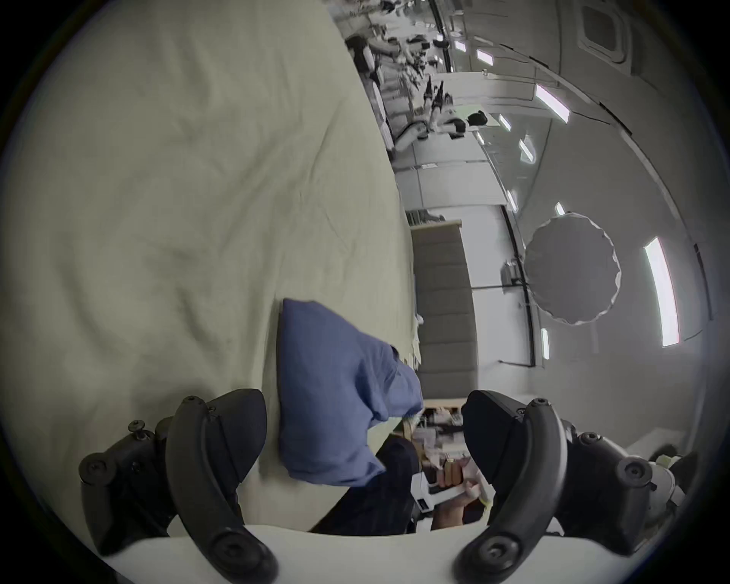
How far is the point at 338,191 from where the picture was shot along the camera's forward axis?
0.290m

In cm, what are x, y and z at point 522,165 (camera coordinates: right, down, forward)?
(616.0, -499.5, 603.7)

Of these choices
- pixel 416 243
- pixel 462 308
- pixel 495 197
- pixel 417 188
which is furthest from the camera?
pixel 417 188

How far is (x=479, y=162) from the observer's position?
2.836 meters

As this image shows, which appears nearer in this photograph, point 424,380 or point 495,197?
point 424,380

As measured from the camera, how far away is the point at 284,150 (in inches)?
6.51

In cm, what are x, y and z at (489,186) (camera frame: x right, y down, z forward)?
(185.6, -158.9, 262.5)

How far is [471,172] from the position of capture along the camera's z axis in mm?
2809

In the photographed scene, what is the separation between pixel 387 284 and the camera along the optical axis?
0.593 metres

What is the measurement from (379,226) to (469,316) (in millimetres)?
870

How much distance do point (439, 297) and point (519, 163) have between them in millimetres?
9093

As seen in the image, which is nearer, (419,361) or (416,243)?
(419,361)

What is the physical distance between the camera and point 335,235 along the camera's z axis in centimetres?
27.5

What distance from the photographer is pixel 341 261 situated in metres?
0.287

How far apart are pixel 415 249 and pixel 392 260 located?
734 mm

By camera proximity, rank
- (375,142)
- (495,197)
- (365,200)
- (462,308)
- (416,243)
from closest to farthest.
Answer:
1. (365,200)
2. (375,142)
3. (462,308)
4. (416,243)
5. (495,197)

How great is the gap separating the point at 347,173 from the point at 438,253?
1.124 metres

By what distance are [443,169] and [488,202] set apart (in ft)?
3.150

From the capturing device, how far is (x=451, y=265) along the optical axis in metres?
1.280

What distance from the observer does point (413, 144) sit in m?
3.366

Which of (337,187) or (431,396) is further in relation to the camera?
(431,396)

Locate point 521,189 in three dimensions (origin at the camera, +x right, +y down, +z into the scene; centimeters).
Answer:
(640.7, -426.3, 671.9)

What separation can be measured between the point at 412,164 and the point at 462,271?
2803mm
